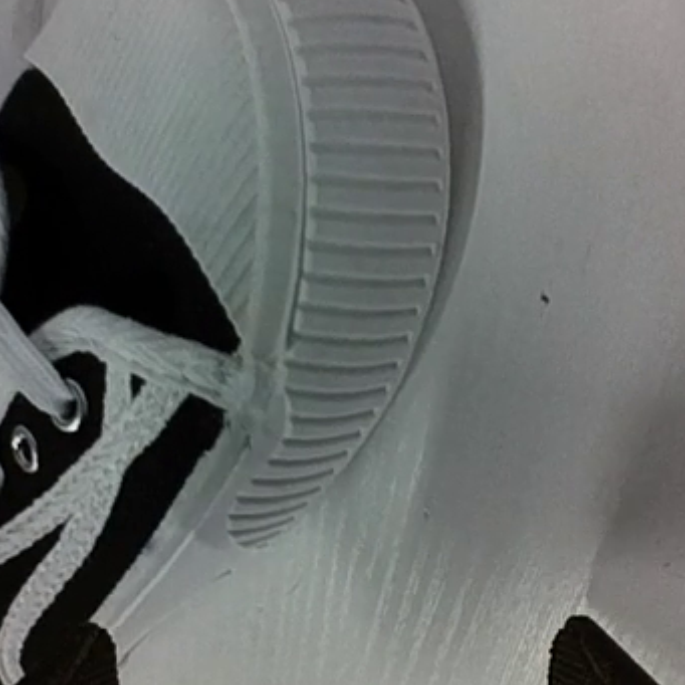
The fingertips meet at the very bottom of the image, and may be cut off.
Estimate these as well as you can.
Prompt: Is the corner shoe to the gripper's left or to its right? Tell me briefly.
Response: Hmm, left.

Prompt: What is the remaining forward travel for the fingers to reach the corner shoe, in inches? Tell me briefly.
Response: Around 1.1 in to go.

Prompt: Does the robot need to move its hand up or down, as its camera sees things, to point at the corner shoe? Tell me briefly.
Response: Should be up.

